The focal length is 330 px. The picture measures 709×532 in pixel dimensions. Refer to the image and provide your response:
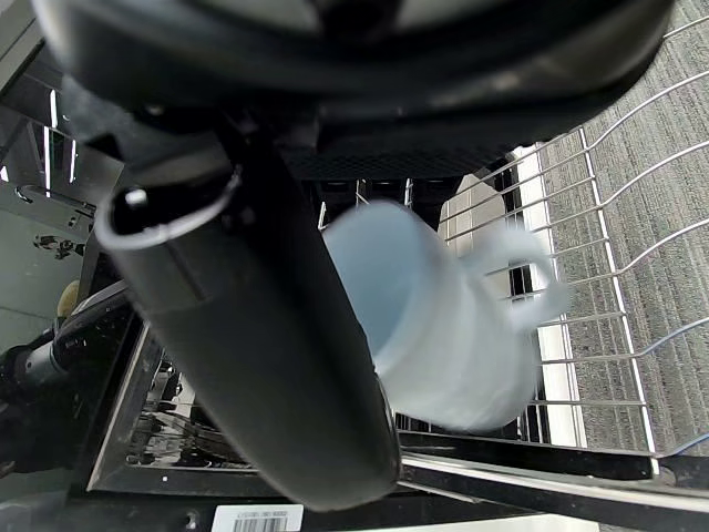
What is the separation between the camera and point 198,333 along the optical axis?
0.053 m

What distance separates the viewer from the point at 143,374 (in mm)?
219

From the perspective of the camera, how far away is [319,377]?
6.3 cm

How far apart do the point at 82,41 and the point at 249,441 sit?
6.8cm

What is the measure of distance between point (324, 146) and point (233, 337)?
36 mm

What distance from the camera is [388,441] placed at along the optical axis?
81 mm

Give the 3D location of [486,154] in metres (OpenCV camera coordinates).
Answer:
(0.028, -0.026, 0.074)

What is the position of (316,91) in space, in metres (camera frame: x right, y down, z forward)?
(-0.006, -0.025, 0.047)

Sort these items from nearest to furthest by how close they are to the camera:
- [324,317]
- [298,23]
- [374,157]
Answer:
[298,23]
[324,317]
[374,157]

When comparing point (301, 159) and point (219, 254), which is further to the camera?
point (301, 159)

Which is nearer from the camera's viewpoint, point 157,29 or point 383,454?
point 157,29

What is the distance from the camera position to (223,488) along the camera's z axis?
0.705 feet

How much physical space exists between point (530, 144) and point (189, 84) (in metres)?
0.056

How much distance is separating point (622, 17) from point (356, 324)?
6.2 centimetres

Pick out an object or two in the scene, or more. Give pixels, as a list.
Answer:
- cup (443, 333)

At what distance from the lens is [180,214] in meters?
0.049

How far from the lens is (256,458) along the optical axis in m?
0.068

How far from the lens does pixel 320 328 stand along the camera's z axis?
0.061m
